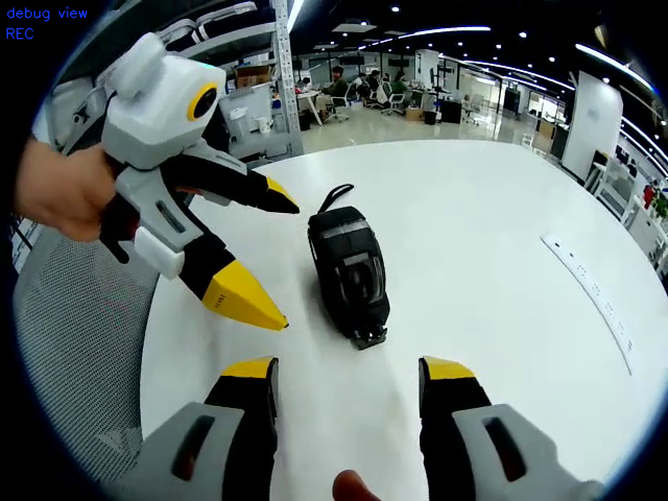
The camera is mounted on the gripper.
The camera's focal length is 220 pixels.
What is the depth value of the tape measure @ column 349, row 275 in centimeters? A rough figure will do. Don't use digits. Fifteen centimetres.
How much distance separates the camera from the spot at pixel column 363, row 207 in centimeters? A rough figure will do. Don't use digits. Thirty-two centimetres.
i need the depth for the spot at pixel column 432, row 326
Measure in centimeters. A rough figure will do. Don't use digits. Eighteen centimetres.
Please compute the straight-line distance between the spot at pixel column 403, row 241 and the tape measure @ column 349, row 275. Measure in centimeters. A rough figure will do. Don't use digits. Thirteen centimetres.
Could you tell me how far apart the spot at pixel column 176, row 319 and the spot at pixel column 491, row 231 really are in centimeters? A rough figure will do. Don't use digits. Forty-two centimetres.
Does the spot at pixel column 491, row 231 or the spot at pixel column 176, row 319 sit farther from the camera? The spot at pixel column 491, row 231.
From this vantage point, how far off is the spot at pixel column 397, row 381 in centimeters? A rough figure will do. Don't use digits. Fifteen centimetres.
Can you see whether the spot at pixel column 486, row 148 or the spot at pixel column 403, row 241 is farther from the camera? The spot at pixel column 486, row 148.
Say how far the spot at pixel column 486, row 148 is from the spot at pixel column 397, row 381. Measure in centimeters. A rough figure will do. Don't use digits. Seventy-one centimetres.
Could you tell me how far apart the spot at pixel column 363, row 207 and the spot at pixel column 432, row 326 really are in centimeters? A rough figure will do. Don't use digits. Twenty centimetres.
